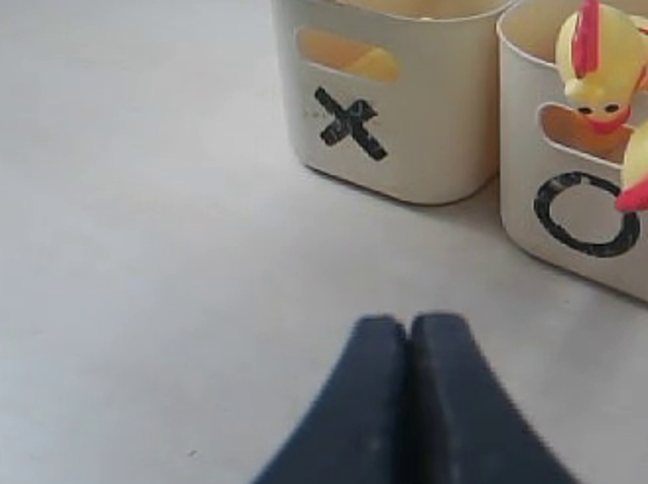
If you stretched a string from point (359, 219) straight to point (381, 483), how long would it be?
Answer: Looks like 0.568 meters.
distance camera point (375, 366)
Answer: I'd say 0.103 meters.
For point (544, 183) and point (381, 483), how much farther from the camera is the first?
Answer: 0.475 meters more distance.
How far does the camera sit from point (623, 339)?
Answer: About 0.545 meters from the camera.
